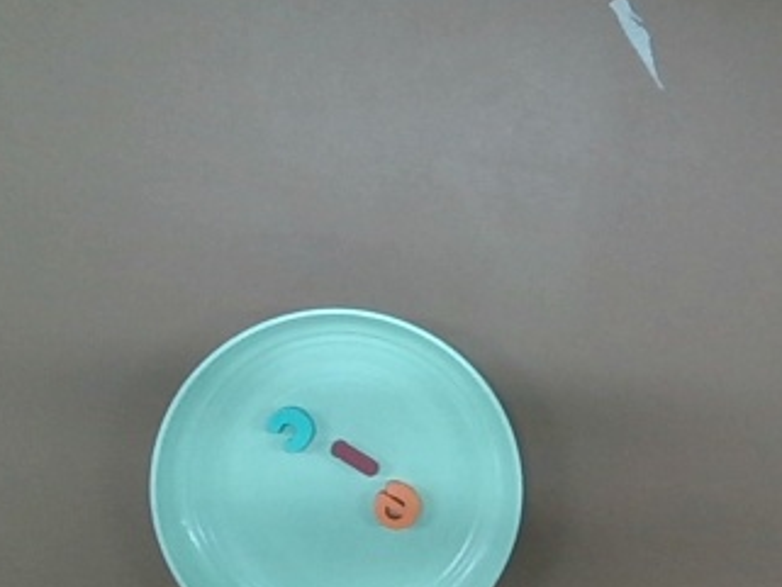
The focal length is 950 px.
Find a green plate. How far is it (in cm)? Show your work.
Pixel: (274, 541)
Edges: (152, 489), (520, 489)
Size in pixels = 520 - 152 = 368 px
Actual size: about 19.6 cm
Depth = focal length * actual size / size in pixels = 950 * 19.6 / 368 = 50.6 cm
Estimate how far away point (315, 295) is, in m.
0.518
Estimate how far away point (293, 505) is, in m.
0.524
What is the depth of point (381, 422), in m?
0.521
